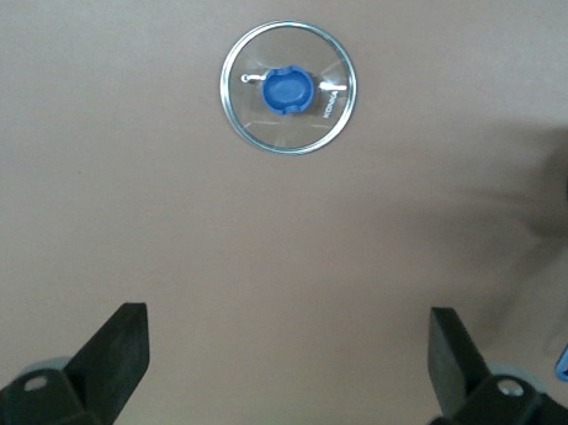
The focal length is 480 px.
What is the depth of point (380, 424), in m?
0.707
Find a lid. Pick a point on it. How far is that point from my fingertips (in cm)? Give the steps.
Where the fingertips would meet: at (289, 334), depth ≈ 16.4 cm
Lid: at (288, 80), depth ≈ 56.8 cm
Forward = object depth − fingertip depth = 56.8 − 16.4 = 40.4 cm
Right of the fingertips ≈ -2.6 cm
Down from the fingertips ≈ -15.0 cm
Straight-line distance = √(forward² + right² + down²) = √(40.4² + (-2.6)² + (-15.0)²) = 43.2 cm
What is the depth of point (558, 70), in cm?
62.5
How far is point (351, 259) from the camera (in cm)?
66.3
